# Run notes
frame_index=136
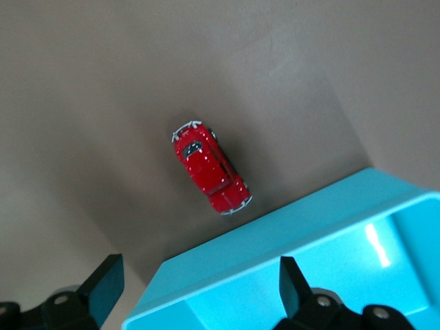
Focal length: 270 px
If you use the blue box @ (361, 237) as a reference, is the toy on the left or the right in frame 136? Left
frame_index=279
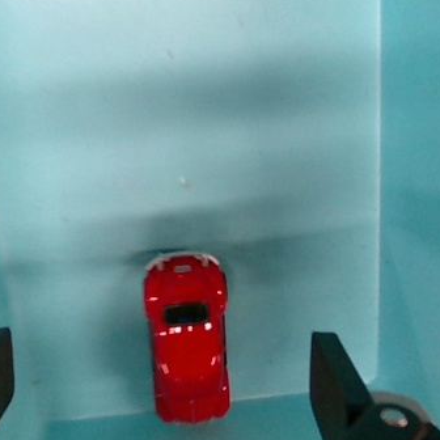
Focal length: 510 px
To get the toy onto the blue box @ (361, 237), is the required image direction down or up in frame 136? Down
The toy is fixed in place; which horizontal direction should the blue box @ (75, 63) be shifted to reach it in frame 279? Right
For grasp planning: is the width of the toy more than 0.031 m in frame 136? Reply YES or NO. YES
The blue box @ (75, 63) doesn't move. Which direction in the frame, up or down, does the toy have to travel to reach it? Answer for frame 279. Up
